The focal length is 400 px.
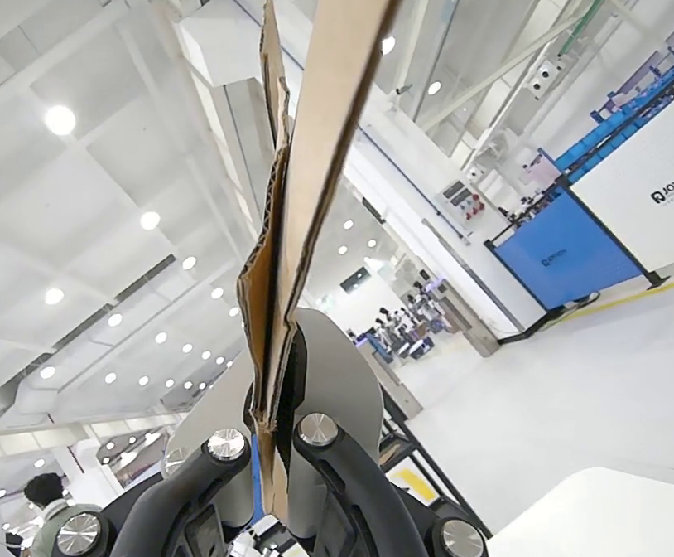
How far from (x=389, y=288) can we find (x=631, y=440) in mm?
4567

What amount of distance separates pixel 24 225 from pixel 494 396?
4524mm

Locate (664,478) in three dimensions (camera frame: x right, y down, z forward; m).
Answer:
(1.262, 0.763, 1.527)

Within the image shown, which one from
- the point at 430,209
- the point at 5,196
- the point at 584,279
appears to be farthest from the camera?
the point at 430,209

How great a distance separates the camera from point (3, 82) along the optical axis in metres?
2.532

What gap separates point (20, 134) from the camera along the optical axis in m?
2.842

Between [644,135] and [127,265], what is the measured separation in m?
4.975

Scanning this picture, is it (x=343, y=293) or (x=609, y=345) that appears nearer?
(x=609, y=345)

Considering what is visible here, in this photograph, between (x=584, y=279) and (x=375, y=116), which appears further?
(x=375, y=116)

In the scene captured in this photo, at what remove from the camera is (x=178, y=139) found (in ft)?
13.253

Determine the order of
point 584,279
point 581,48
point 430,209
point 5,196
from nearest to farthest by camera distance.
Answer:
point 5,196 → point 584,279 → point 430,209 → point 581,48

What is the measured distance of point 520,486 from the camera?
2.103 metres

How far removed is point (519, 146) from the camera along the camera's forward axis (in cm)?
588.0

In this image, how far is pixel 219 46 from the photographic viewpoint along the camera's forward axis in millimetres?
3121

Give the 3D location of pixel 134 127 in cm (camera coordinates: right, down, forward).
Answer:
(-188.5, -135.4, 358.2)

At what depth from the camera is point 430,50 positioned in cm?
528.4

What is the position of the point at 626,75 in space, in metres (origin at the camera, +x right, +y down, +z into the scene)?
(3.260, -2.285, 5.059)

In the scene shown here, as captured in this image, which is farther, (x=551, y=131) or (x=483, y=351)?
(x=551, y=131)

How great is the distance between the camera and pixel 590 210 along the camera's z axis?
11.976 ft

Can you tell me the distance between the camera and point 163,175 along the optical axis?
4166 mm

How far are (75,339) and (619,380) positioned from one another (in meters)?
5.604

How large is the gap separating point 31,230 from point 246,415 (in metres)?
4.326

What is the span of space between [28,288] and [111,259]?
2.887ft
